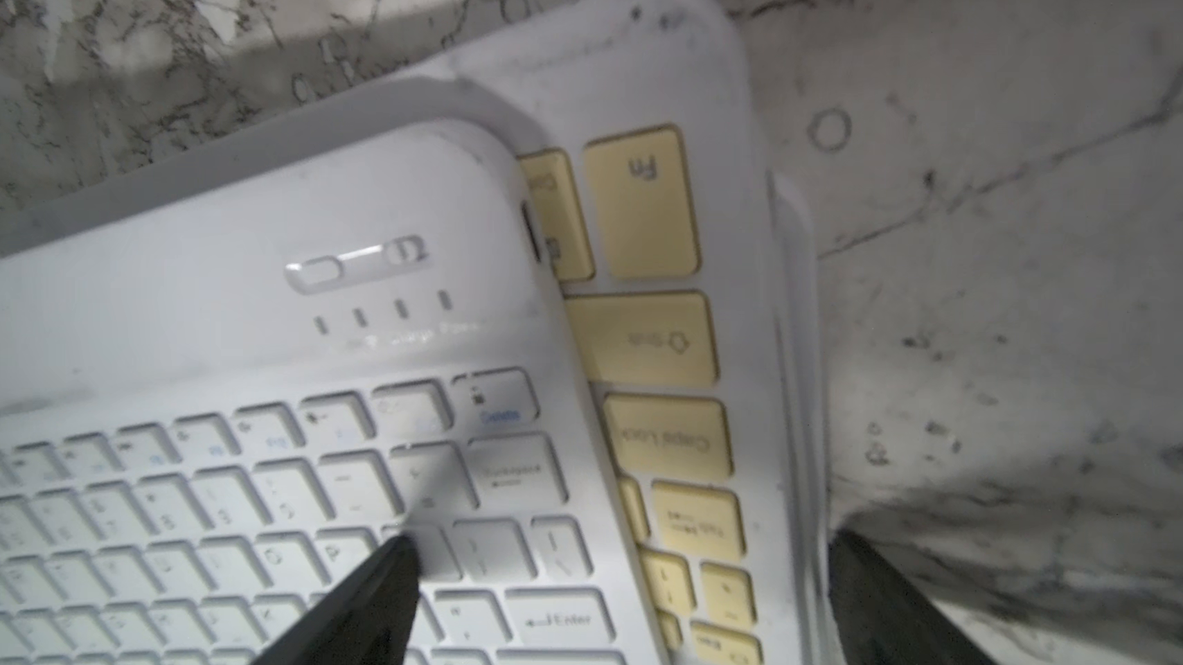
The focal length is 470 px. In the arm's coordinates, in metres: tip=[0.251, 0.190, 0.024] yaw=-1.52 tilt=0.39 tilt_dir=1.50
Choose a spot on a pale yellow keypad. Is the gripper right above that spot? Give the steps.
Pale yellow keypad: at (646, 202)
Going straight down, the gripper lands at: (631, 572)
Gap right in the image ≈ 0.002 m
Gap up in the image ≈ 0.071 m
Image right, in the arm's axes = (cos(yaw), sin(yaw)) = (cos(-1.52), sin(-1.52)) = (0.051, -0.999)
Image up, in the arm's axes = (-sin(yaw), cos(yaw)) = (0.999, 0.051)
Move = gap right × image right + gap up × image up = 0.002 × (0.051, -0.999) + 0.071 × (0.999, 0.051) = (0.071, 0.002) m
Goal = tip + move = (0.251, 0.190) + (0.071, 0.002) = (0.322, 0.192) m
Distance to move = √(0.071² + 0.002²) = 0.071 m
Lined up (within 0.02 m)? 0.071 ≥ 0.02, so no
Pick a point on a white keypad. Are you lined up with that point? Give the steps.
White keypad: at (228, 512)
Going straight down, the gripper lands at: (631, 572)
Gap right in the image ≈ -0.088 m
Gap up in the image ≈ 0.002 m
Image right, in the arm's axes = (cos(yaw), sin(yaw)) = (cos(-1.52), sin(-1.52)) = (0.051, -0.999)
Image up, in the arm's axes = (-sin(yaw), cos(yaw)) = (0.999, 0.051)
Move = gap right × image right + gap up × image up = -0.088 × (0.051, -0.999) + 0.002 × (0.999, 0.051) = (-0.002, 0.088) m
Goal = tip + move = (0.251, 0.190) + (-0.002, 0.088) = (0.249, 0.278) m
Distance to move = √((-0.002)² + 0.088²) = 0.088 m
Lined up (within 0.02 m)? 0.088 ≥ 0.02, so no
